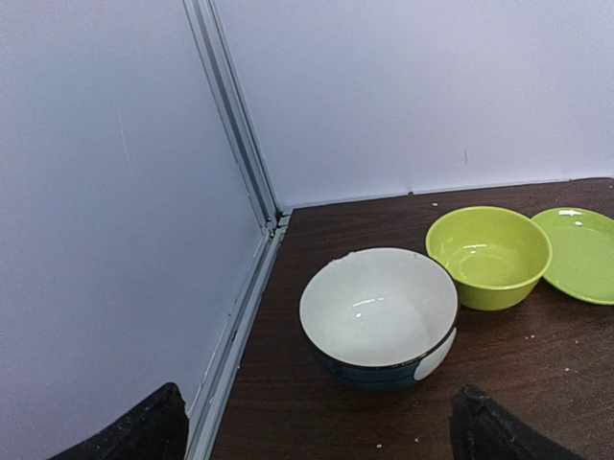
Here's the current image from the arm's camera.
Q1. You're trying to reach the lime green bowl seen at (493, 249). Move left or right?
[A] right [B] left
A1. A

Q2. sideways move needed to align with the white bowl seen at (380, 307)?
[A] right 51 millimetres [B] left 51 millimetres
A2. A

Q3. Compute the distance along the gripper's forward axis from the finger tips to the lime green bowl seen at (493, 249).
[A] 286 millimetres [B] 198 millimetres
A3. B

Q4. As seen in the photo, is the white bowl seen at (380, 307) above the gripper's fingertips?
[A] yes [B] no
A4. A

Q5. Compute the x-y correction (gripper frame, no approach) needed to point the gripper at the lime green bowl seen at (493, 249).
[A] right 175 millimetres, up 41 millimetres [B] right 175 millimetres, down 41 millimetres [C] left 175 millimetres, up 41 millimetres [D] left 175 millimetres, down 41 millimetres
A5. B

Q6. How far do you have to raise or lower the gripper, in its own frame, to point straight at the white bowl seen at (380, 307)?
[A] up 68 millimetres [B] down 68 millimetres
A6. B

